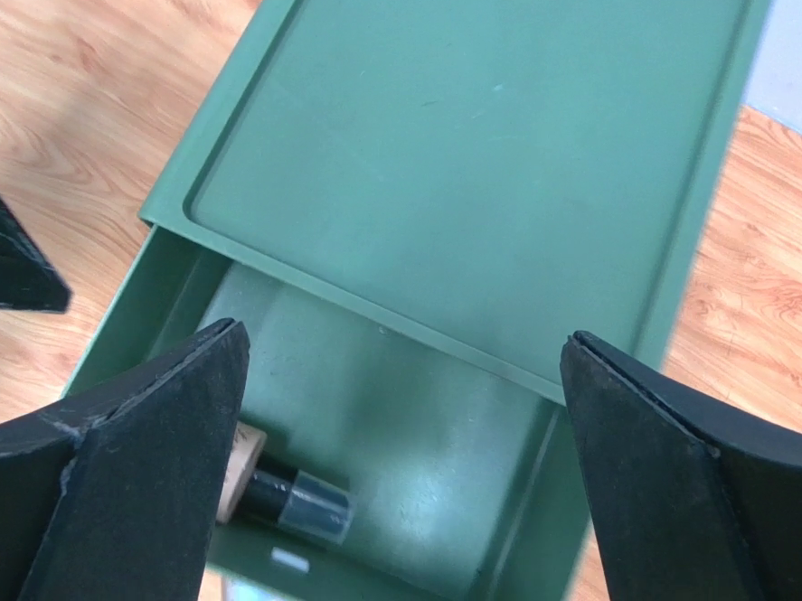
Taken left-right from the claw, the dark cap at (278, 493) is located 5 cm to the left.
